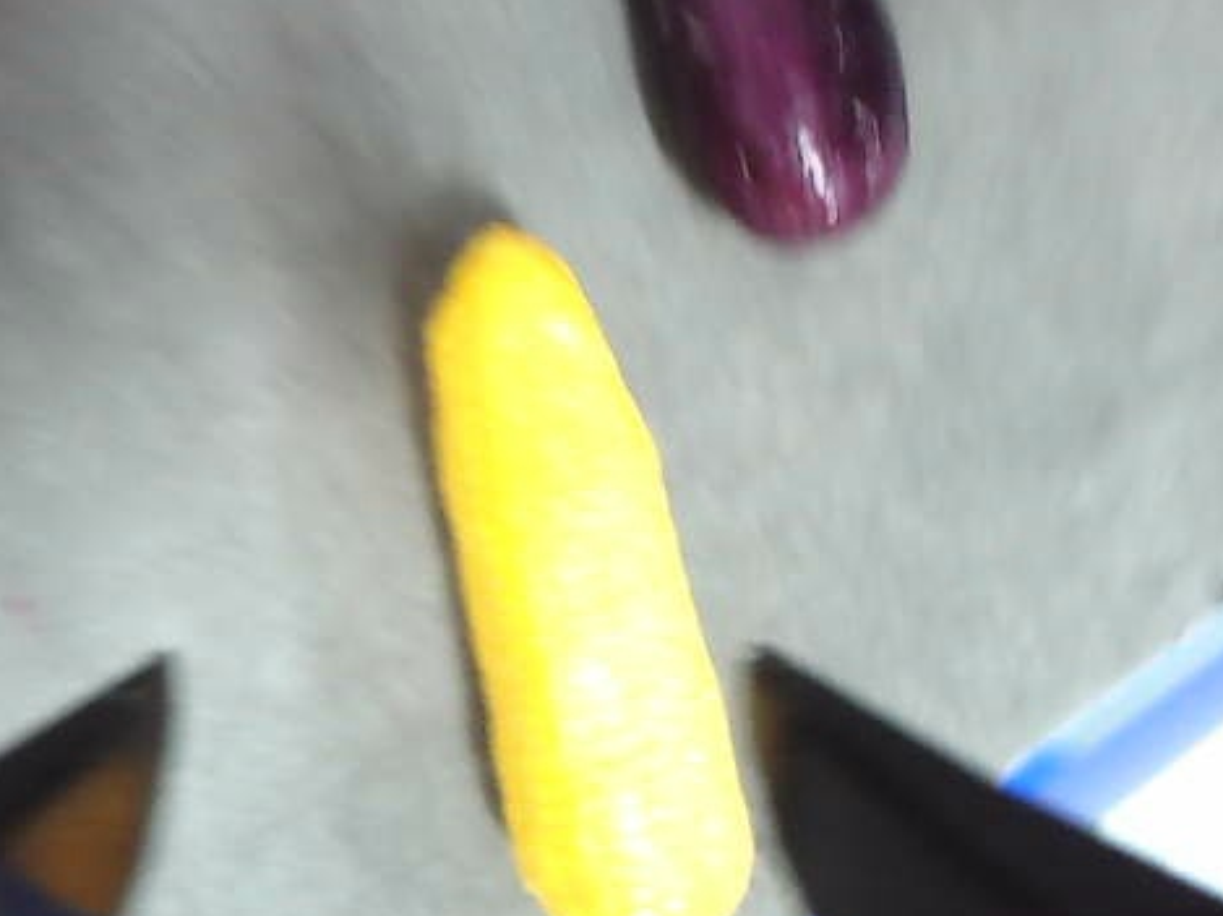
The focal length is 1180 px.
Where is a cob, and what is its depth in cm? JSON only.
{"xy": [580, 580], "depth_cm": 20.5}
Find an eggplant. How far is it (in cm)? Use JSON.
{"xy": [754, 22], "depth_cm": 22.1}
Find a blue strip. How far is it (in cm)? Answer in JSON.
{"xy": [1177, 711], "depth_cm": 29.4}
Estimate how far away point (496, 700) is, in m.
0.216
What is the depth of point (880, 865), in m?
0.098
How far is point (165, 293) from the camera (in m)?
0.214
